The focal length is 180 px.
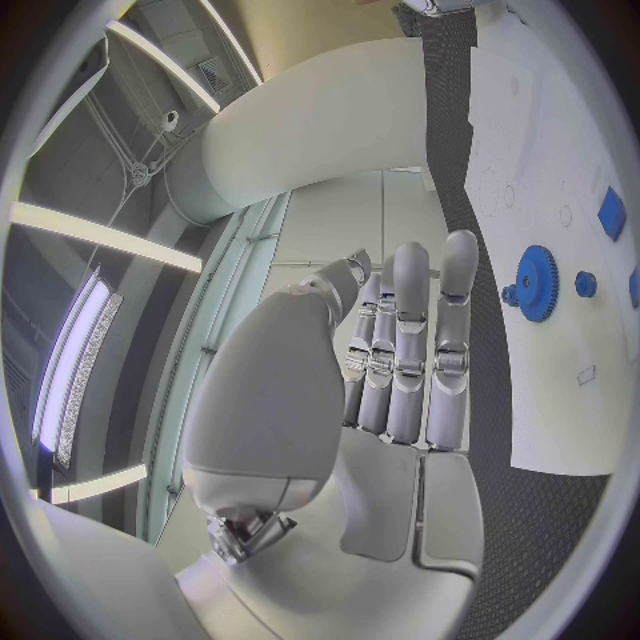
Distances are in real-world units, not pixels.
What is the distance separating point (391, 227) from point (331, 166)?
0.507 meters

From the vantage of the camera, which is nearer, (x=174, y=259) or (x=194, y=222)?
(x=174, y=259)

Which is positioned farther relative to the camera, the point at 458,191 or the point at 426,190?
the point at 426,190

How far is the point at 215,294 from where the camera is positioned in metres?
1.510

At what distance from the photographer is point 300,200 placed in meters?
1.486

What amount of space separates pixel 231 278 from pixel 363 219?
4.446ft

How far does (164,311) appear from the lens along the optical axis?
1.111 m

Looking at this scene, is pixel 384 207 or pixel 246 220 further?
pixel 246 220

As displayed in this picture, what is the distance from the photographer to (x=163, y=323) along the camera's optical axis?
1091 millimetres

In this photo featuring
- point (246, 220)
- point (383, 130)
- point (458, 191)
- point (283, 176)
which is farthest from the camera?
point (246, 220)

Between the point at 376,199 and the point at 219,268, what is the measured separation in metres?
1.501

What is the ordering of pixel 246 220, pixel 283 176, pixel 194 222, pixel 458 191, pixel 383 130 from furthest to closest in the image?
1. pixel 246 220
2. pixel 194 222
3. pixel 283 176
4. pixel 383 130
5. pixel 458 191

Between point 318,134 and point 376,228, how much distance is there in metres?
0.614

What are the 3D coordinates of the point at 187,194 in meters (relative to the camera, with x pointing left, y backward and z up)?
(1.165, -1.151, 0.877)

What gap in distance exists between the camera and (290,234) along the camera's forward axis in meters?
1.366

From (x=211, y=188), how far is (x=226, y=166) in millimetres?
262

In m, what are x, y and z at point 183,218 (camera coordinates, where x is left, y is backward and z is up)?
(1.355, -1.341, 0.805)

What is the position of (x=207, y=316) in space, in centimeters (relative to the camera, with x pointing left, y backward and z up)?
(101.8, -140.2, 3.7)

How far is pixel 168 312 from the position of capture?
1.140 metres

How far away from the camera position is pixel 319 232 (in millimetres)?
1276

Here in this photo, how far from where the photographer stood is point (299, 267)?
1214mm

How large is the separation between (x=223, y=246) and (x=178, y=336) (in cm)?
89.5

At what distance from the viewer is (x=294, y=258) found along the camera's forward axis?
4.142 feet
